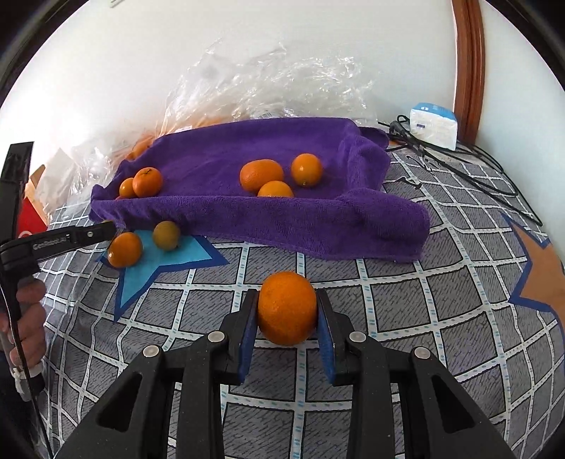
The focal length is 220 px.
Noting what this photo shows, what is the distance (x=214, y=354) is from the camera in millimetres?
68

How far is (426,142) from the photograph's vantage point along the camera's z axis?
0.290 meters

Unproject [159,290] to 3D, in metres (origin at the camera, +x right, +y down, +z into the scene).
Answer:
(-0.102, 0.040, 0.149)

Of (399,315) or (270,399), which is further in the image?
(399,315)

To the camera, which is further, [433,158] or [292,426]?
[433,158]

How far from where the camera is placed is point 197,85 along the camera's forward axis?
0.332 m

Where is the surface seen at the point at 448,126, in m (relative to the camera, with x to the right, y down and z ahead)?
(0.265, -0.187, 0.246)

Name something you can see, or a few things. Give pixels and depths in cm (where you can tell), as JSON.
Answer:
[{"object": "checked bedspread", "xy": [406, 317], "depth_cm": 11.3}, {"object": "red box", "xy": [31, 217]}, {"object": "orange", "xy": [286, 312], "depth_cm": 9.3}, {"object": "greenish fruit", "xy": [166, 234], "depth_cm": 16.6}]

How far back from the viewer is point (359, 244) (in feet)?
0.474

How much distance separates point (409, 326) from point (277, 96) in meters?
0.397

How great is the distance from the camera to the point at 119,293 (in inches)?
5.78

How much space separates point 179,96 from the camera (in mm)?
345

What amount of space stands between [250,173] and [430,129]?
1.033 feet

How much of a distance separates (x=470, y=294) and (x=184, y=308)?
7.86 inches

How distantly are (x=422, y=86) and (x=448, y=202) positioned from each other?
37.8 cm

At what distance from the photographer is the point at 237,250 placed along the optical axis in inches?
6.61

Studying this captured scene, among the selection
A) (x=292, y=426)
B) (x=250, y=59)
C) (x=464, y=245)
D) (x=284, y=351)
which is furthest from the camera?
(x=250, y=59)

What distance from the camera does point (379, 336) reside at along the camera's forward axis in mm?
110
